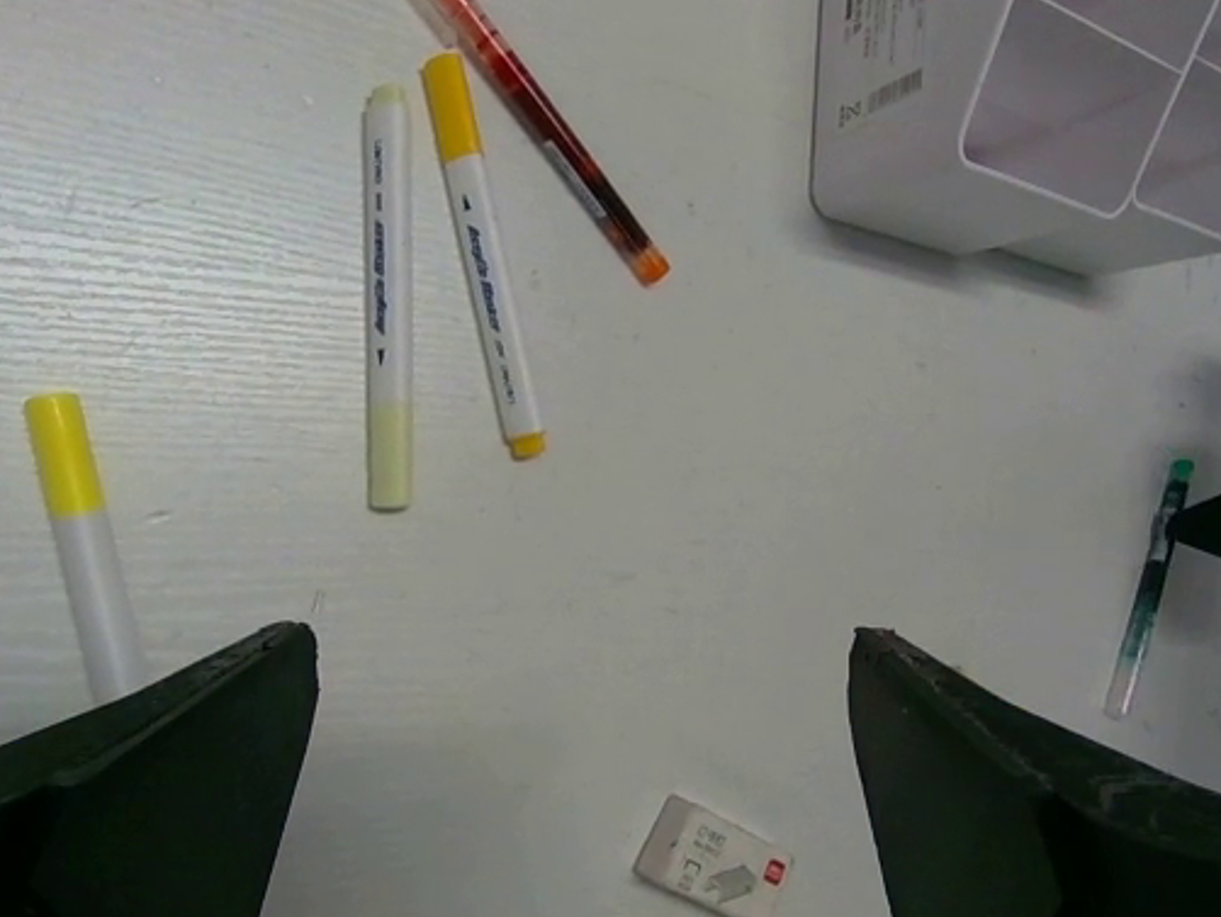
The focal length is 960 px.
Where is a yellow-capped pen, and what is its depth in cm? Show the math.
Position in the image: (460, 142)
Opposite edges: (440, 57), (528, 458)
Apparent size = √((528 - 440)² + (458 - 57)²) = 411 px
True size ≈ 12.3 cm
Distance from the camera = focal length · true size / apparent size = 960 · 12.3 / 411 = 28.7 cm
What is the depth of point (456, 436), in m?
0.298
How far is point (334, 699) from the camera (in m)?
0.280
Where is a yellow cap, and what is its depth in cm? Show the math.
Position in the image: (59, 434)
Opposite edges: (50, 394), (78, 515)
Apparent size = √((78 - 50)² + (515 - 394)²) = 124 px
True size ≈ 3.1 cm
Distance from the camera = focal length · true size / apparent size = 960 · 3.1 / 124 = 24.0 cm
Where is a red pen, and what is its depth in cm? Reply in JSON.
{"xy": [453, 1], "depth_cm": 28.9}
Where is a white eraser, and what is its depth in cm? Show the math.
Position in the image: (704, 857)
Opposite edges: (696, 904), (735, 826)
Apparent size = √((735 - 696)² + (904 - 826)²) = 87 px
True size ≈ 3.0 cm
Distance from the camera = focal length · true size / apparent size = 960 · 3.0 / 87 = 33.1 cm
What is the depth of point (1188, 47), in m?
0.334
